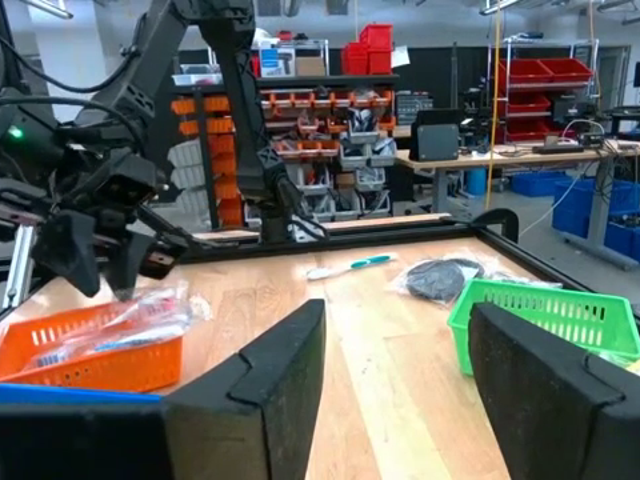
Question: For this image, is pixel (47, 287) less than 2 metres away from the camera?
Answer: yes

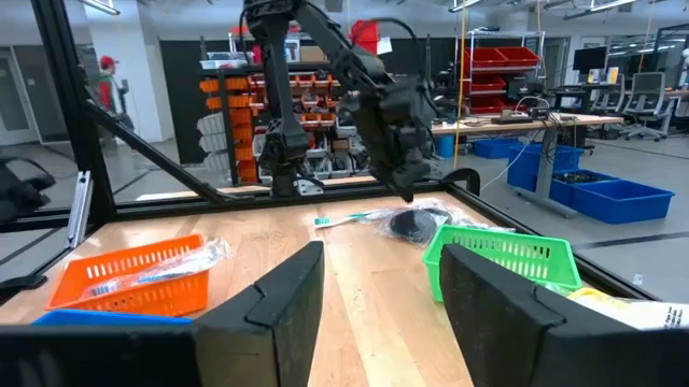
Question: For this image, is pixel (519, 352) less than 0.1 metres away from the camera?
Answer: yes

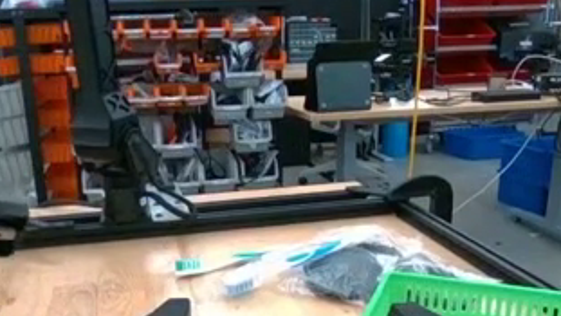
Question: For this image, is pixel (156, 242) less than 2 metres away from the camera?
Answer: yes

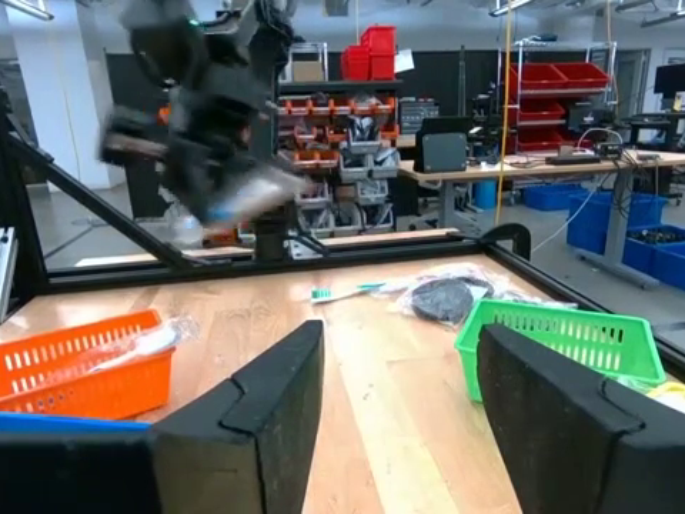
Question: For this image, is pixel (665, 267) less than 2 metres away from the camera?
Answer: no

